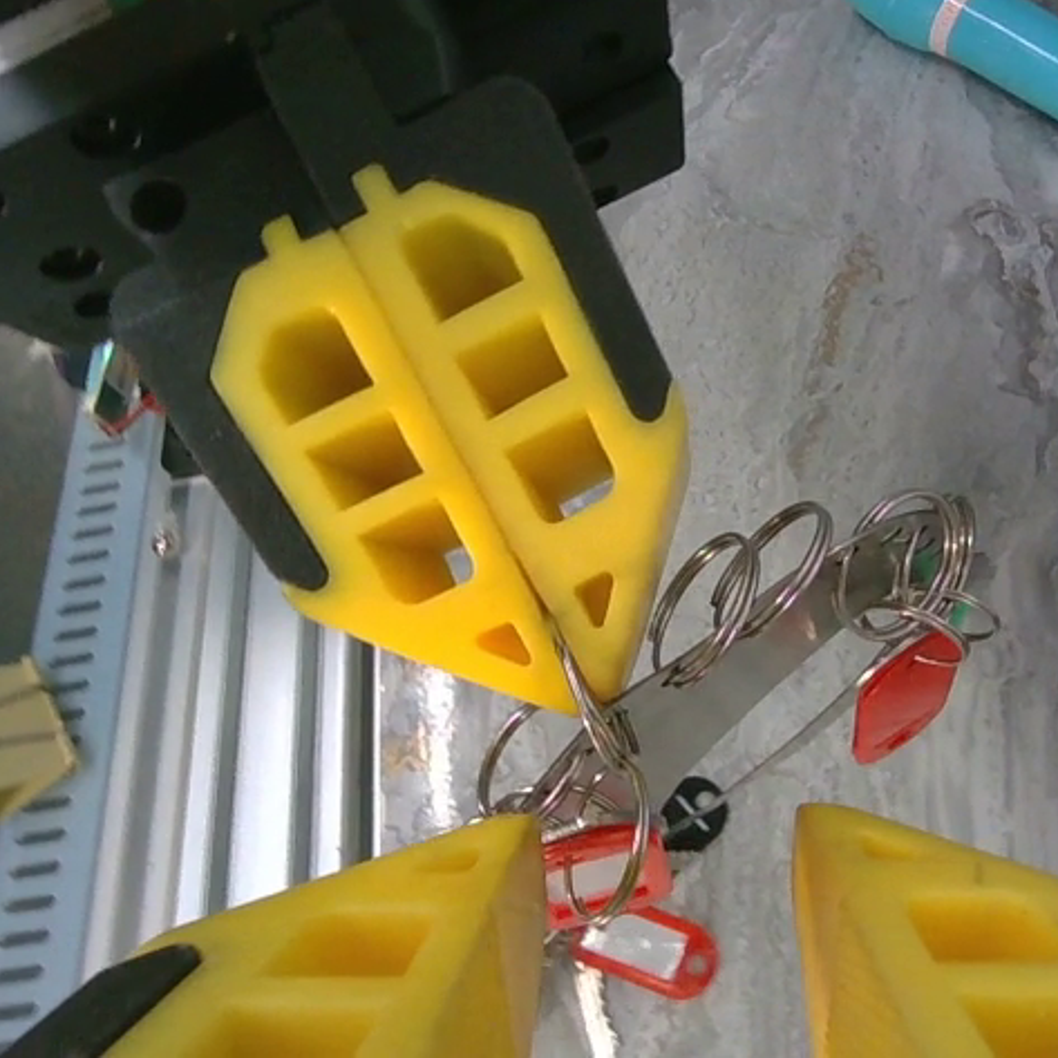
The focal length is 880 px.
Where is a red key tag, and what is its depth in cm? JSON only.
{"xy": [660, 951], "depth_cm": 26.9}
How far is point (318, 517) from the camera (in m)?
0.098
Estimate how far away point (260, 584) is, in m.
0.343
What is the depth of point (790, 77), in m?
0.432
